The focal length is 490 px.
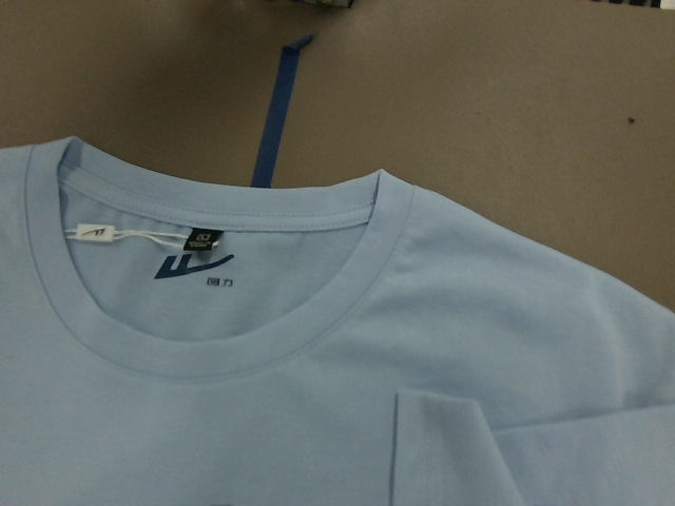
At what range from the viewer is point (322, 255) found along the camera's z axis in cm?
23.5

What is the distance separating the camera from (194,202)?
244 millimetres

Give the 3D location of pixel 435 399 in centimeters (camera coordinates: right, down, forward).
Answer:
(4.2, 6.4, 21.2)

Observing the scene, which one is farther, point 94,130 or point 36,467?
point 94,130

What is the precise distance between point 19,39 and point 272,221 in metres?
0.19

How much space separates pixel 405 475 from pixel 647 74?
0.805 feet

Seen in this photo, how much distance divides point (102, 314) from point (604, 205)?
0.812ft

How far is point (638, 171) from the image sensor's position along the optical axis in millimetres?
248

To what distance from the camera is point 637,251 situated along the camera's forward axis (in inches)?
9.24

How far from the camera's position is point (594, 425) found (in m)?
0.21

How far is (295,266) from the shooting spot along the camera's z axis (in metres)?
0.23

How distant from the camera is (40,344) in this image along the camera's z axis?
222mm

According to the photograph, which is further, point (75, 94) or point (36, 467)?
point (75, 94)

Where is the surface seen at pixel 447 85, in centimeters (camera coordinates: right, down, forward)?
(5.9, -9.0, 26.5)

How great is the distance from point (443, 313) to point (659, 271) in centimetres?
10.6

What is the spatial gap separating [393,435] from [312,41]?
21.1 cm

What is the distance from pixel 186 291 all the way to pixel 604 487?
19.9 cm

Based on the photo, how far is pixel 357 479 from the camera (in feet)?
0.66

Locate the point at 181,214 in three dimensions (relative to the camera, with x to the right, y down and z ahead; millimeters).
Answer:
(-78, -18, 242)

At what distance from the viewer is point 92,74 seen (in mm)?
268

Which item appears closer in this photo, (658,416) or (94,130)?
(658,416)
